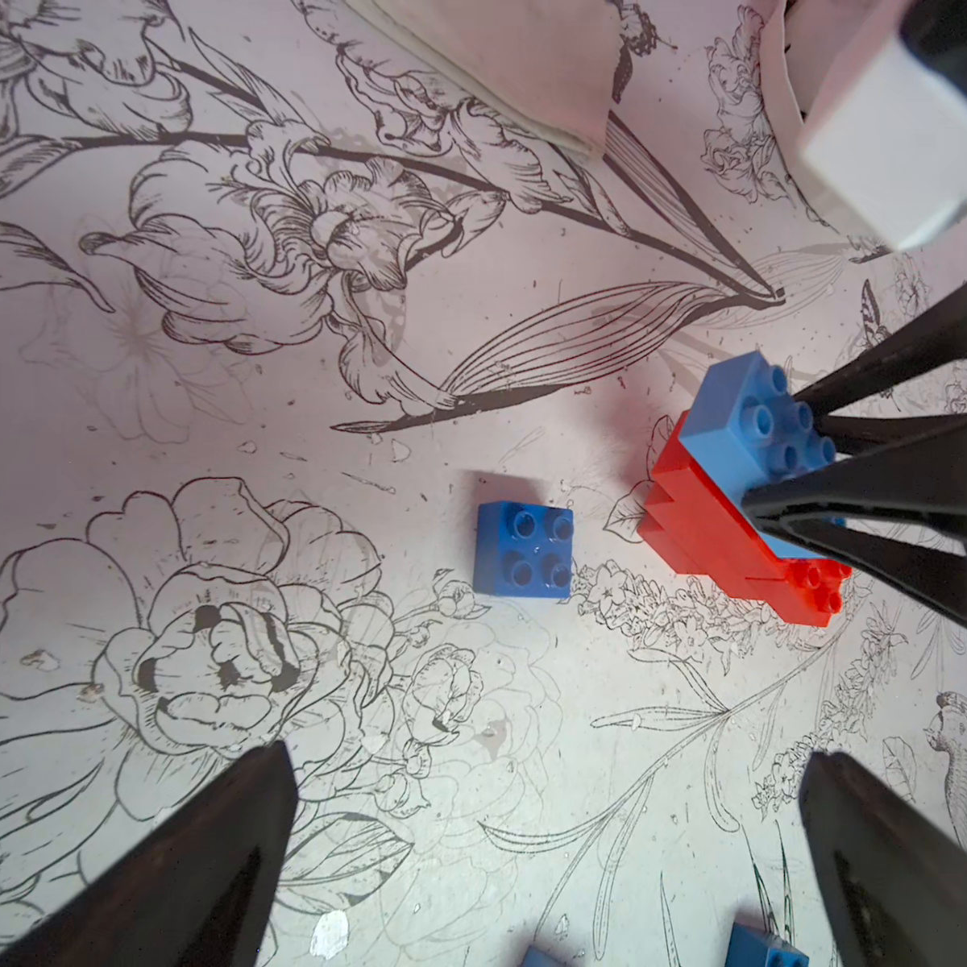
### If the arm adds an item to the right end of the row formed by the heart at (714,536) and the small blue square at (522,549), which one does it go next to, the heart at (714,536) or the small blue square at (522,549)?
the heart

### If a divider were set up midway between the heart at (714,536) and the small blue square at (522,549), which compartment would the heart at (714,536) end up in, from the camera's view: right or left?
right

